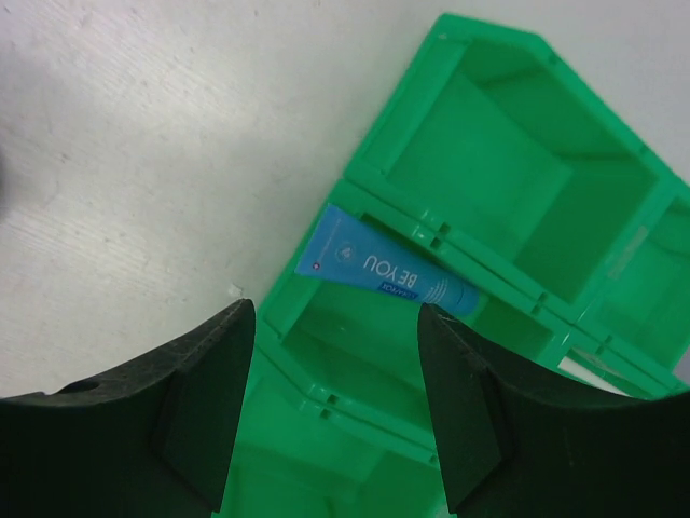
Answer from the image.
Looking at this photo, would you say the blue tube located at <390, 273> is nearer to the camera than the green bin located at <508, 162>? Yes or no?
Yes.
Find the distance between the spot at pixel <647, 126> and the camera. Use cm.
35.6cm, roughly.
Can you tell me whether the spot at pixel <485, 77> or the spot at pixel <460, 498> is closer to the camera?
The spot at pixel <460, 498> sits closer.
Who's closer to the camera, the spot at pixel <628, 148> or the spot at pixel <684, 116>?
The spot at pixel <628, 148> sits closer.
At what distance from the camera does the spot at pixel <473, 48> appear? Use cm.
26.1cm.
